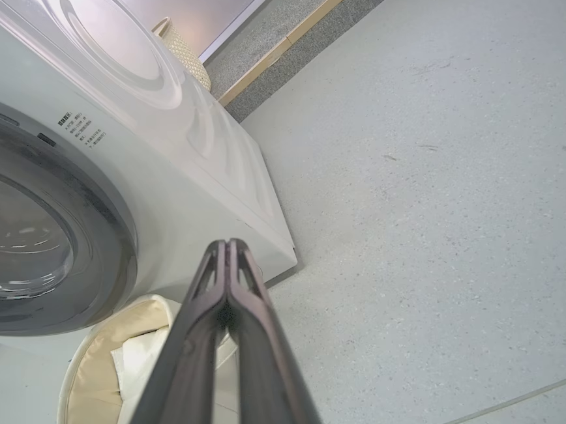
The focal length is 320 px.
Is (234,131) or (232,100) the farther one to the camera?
(232,100)

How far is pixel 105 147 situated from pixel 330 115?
57.2 centimetres

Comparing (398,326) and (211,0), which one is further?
(211,0)

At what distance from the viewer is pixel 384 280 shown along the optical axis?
0.539m

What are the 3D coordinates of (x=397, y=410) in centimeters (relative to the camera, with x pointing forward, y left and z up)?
(44.5, -14.5, -25.6)

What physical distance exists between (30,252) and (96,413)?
316mm

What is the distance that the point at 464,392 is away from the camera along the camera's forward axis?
42.1 cm

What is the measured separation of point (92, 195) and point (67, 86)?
125 millimetres

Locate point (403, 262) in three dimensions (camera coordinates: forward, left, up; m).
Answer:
(0.537, -0.184, -0.077)

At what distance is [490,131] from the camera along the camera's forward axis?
1.858 ft

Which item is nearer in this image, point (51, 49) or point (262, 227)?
point (51, 49)

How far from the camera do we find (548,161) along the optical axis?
0.497 m

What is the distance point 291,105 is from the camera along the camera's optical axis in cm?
89.9

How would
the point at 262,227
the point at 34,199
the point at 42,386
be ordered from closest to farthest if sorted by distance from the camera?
the point at 34,199
the point at 262,227
the point at 42,386

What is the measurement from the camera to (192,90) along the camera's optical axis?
626 mm

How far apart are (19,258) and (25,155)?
28.2 centimetres

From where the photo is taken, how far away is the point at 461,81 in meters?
0.640

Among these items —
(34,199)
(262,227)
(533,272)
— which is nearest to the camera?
(34,199)

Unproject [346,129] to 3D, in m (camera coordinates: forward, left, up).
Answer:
(0.742, -0.138, 0.185)

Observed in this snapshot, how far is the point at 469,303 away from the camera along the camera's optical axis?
46.5cm

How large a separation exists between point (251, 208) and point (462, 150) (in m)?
0.360

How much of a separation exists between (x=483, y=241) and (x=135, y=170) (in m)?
0.480

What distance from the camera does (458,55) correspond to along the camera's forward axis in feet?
2.212
